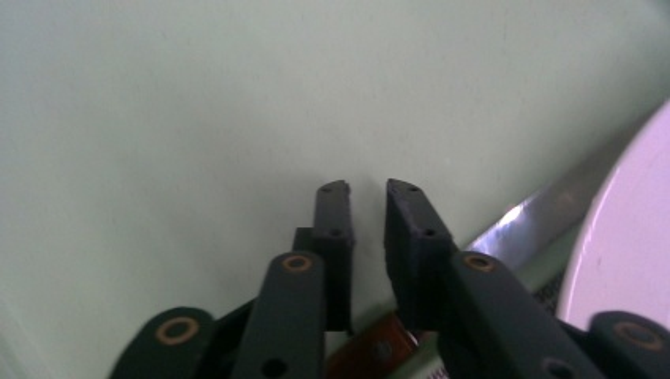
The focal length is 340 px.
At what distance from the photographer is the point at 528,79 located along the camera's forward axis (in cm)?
11.7

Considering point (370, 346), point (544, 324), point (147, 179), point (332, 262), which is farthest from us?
point (147, 179)

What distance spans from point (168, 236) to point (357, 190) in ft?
0.24

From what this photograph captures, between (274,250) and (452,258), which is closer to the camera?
(452,258)

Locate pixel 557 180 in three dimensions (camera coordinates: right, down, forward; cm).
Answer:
(7.5, -0.3, 11.5)

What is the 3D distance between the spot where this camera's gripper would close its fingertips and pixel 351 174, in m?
0.02

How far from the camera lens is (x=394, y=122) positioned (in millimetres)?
121

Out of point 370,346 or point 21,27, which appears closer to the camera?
point 370,346

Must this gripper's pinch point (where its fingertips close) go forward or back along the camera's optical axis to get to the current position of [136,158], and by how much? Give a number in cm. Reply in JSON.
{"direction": "forward", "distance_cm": 1.8}

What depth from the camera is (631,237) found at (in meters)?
0.08

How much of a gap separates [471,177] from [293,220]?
0.06m

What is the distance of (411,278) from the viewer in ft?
0.25

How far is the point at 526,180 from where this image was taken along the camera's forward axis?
0.12 m

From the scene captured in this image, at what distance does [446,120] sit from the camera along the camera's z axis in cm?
12.0

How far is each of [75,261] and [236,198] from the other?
0.07 metres

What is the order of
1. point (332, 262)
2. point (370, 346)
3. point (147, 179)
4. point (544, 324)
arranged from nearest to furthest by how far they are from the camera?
1. point (544, 324)
2. point (332, 262)
3. point (370, 346)
4. point (147, 179)

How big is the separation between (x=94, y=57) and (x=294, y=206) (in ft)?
0.33

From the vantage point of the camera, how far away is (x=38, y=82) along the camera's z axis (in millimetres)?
136

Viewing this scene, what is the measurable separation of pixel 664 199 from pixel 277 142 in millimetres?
112

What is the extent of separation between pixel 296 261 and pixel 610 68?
123 millimetres

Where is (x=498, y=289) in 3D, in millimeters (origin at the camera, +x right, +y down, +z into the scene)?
(30, 18, 63)

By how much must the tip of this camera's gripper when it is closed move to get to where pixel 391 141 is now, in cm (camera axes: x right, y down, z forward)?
(1.1, -2.6, 0.9)

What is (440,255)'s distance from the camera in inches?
2.92

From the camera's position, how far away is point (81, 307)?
13.1cm

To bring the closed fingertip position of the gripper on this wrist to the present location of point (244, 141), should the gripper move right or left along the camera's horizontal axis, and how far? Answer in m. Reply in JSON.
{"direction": "left", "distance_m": 0.042}

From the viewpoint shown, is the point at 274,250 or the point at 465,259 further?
the point at 274,250

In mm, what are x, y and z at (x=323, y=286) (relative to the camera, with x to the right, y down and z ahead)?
(-2, 18, 66)
